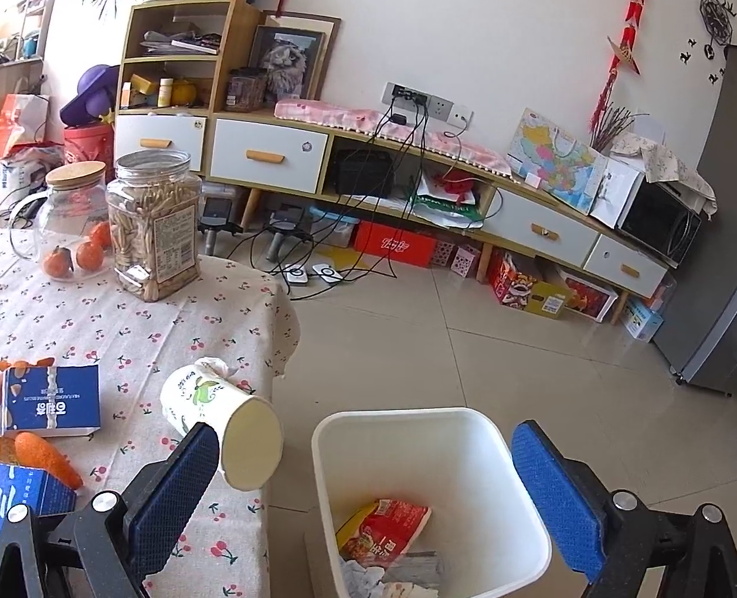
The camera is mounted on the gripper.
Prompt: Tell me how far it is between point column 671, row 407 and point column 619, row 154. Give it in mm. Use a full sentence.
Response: The actual distance between point column 671, row 407 and point column 619, row 154 is close to 1023mm.

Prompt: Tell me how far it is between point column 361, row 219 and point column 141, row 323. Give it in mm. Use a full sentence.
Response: The actual distance between point column 361, row 219 and point column 141, row 323 is close to 975mm.

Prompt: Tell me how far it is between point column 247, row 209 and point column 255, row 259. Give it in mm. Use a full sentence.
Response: The actual distance between point column 247, row 209 and point column 255, row 259 is close to 225mm.

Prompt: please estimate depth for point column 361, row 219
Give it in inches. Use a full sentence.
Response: Measured from the camera, point column 361, row 219 is 48.2in away.

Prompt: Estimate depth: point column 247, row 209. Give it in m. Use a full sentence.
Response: The distance from the camera to point column 247, row 209 is 1.161m.

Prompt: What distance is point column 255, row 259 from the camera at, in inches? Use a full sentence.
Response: Seen from the camera, point column 255, row 259 lies at a depth of 41.6in.

